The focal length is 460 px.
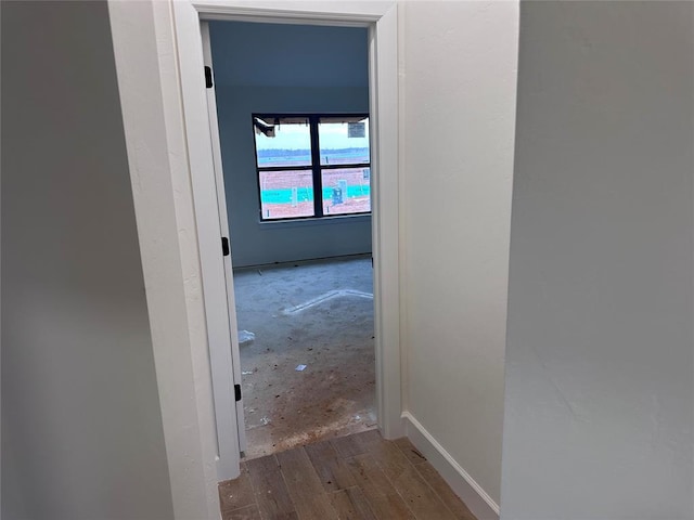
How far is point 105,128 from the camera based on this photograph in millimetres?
691

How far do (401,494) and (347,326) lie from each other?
2.00m

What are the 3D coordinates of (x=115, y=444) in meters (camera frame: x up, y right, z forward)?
(-0.32, -0.40, 0.79)

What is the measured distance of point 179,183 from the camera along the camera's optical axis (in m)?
1.46

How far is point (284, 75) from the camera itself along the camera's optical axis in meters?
5.30

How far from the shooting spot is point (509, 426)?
2.30 ft

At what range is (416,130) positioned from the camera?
1969 mm

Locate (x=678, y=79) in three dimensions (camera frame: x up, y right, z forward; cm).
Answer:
(17, 32, 44)

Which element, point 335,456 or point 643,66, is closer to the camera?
point 643,66

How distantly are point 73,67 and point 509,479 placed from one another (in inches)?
35.4

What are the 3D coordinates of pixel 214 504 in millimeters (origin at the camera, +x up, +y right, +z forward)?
(-803, -436, 1503)

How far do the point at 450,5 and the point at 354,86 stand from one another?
14.4 feet

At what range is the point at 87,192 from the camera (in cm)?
69

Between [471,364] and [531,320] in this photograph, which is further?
[471,364]

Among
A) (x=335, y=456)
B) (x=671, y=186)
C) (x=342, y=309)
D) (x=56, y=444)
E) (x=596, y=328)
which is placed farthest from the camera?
(x=342, y=309)

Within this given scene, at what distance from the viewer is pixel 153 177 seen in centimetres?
77

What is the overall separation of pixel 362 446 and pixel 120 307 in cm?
185

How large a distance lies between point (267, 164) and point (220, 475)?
4329 mm

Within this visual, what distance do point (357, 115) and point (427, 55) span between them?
432 cm

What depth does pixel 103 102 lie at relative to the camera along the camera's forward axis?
685 millimetres

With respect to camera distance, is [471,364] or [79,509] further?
[471,364]

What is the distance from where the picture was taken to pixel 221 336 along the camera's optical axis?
2012 mm

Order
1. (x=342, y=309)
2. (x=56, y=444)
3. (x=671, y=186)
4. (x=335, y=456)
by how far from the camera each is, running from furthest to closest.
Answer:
(x=342, y=309) > (x=335, y=456) > (x=56, y=444) > (x=671, y=186)
